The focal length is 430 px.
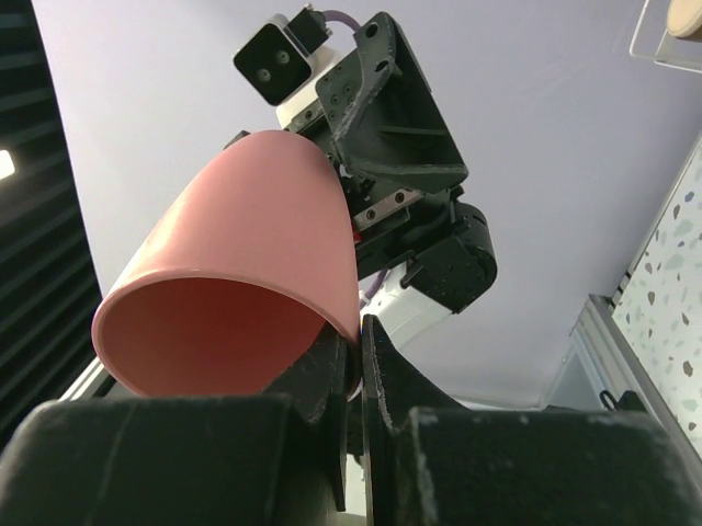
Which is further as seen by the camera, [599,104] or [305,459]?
[599,104]

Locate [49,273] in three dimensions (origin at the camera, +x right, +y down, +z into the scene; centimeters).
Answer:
(-162.9, 2.0, 224.3)

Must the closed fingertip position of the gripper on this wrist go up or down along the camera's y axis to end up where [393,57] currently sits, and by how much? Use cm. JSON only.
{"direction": "up", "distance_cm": 12.1}

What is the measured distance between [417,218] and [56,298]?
2639mm

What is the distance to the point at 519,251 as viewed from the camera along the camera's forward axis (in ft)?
2.333

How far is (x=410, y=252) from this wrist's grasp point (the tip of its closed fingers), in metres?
0.196

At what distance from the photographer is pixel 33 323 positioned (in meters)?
2.198

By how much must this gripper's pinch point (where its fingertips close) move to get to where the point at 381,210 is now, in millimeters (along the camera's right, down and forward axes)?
(14, -52, 100)

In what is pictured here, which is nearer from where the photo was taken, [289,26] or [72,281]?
[289,26]

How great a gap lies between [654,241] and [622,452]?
2.272 ft

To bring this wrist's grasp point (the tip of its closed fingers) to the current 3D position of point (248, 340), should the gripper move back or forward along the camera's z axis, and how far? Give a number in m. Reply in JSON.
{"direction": "forward", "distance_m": 0.025}

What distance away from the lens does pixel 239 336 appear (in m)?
0.174

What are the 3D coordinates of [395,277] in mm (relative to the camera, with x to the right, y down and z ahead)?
(31, 7, 374)

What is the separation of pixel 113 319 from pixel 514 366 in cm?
83.7

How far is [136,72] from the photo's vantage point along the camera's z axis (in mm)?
629

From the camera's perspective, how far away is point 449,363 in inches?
34.20

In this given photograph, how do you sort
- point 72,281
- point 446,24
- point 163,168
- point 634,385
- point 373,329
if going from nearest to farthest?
point 373,329 < point 446,24 < point 634,385 < point 163,168 < point 72,281

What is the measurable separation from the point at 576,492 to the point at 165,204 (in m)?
0.804

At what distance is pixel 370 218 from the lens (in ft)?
0.827

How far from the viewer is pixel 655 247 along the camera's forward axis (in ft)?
1.949

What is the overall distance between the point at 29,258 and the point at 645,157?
2.521 metres

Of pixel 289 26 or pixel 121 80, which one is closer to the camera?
pixel 289 26

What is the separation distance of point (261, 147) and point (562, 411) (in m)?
0.151

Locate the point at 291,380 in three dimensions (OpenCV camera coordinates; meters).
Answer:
(-0.014, 0.022, 0.087)

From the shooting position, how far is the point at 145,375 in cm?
14.2

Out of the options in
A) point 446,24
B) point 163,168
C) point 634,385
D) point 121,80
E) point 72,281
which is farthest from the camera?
point 72,281

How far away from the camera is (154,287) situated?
0.149 metres
